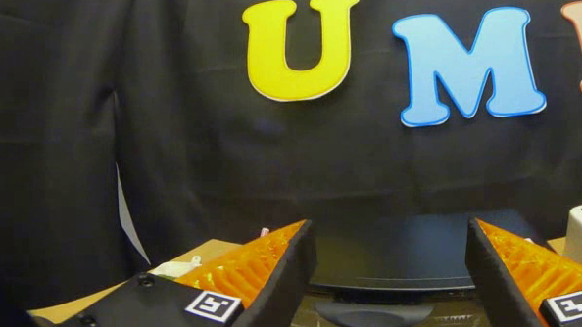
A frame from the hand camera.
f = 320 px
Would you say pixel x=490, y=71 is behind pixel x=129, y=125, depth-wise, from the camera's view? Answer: No.
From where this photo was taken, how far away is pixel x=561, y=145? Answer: 52.8 cm.
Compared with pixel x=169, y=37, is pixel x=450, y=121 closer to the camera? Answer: Yes.
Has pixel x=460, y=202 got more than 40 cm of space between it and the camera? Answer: Yes.
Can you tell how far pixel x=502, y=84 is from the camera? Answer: 55.6 cm.
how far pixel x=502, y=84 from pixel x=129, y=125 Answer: 108.5 cm.
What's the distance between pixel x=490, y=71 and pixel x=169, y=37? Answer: 91.1 cm.
